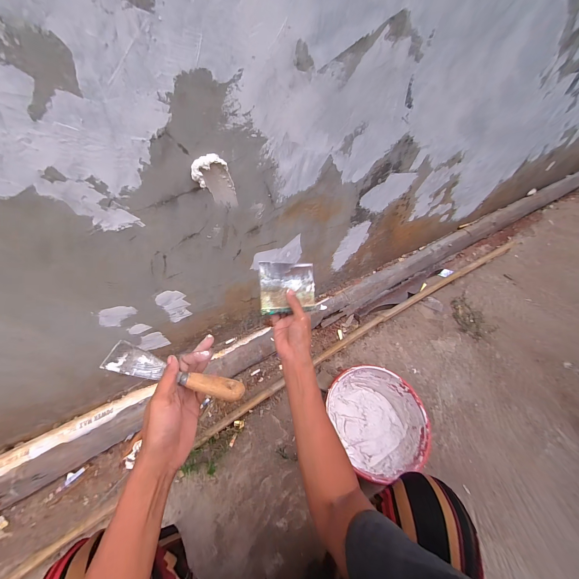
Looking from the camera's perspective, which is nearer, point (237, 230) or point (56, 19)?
point (56, 19)

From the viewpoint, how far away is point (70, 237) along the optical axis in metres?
0.351

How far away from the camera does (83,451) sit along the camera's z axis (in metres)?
0.598

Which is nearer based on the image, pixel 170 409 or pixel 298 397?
pixel 170 409

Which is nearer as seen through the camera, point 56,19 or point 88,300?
point 56,19

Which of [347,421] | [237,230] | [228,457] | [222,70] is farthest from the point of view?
[347,421]

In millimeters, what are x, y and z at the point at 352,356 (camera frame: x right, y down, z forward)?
(201, 213, 841)

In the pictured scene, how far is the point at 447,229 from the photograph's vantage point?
113.6 centimetres

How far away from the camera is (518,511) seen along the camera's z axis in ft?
2.122

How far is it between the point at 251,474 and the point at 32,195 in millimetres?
676

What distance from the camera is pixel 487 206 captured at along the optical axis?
1.199m

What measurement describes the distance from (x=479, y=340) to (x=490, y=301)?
0.192 metres

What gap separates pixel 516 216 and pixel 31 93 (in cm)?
177.5

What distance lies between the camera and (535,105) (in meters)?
0.785

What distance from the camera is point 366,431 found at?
2.353 feet

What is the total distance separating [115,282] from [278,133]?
35.5 centimetres

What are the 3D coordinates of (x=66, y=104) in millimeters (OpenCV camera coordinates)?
(-222, -184, 263)

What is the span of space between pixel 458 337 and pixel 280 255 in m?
0.725

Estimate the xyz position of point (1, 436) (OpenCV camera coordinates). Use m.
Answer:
(-0.606, 0.309, 0.556)

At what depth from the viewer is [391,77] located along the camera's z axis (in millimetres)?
446

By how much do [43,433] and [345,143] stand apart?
2.969ft

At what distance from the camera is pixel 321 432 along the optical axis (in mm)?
399

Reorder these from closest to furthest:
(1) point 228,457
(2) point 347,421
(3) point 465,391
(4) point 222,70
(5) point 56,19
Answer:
1. (5) point 56,19
2. (4) point 222,70
3. (1) point 228,457
4. (2) point 347,421
5. (3) point 465,391
